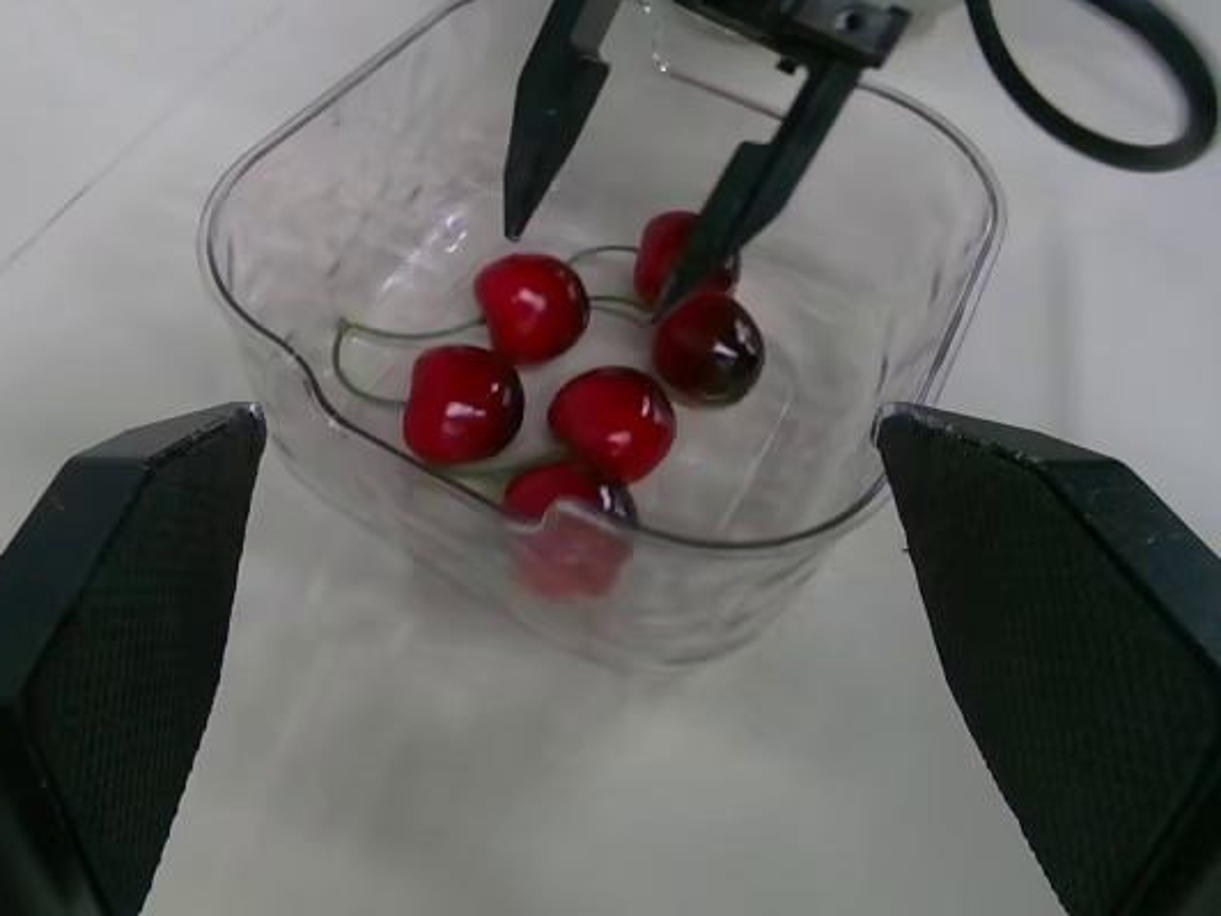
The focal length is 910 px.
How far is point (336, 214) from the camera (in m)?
0.284
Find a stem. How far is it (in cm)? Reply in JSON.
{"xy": [345, 329], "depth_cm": 26.3}
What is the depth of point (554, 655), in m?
0.205
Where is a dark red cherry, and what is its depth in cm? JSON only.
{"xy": [464, 409], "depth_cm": 23.4}
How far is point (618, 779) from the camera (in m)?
0.188
